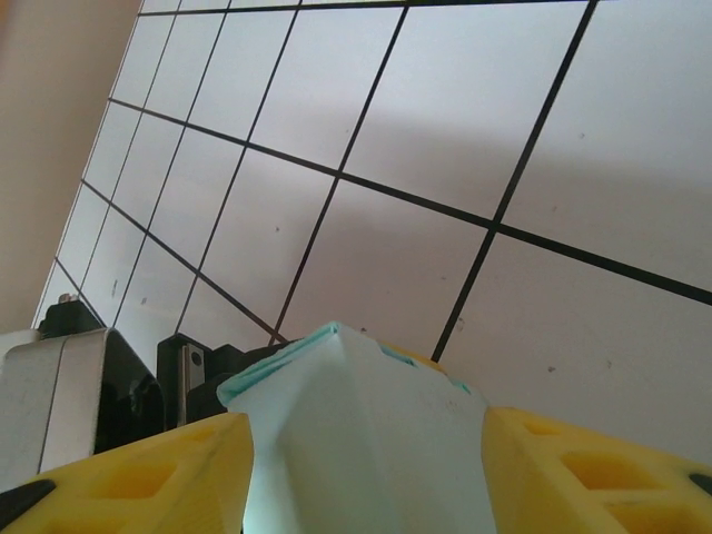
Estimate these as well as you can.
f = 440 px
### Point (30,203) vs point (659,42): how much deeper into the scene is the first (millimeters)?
It's 377 mm deeper.

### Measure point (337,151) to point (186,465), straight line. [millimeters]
roughly 211 mm

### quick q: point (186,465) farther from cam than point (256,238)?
no

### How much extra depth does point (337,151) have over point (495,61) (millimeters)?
Estimated 55 mm.

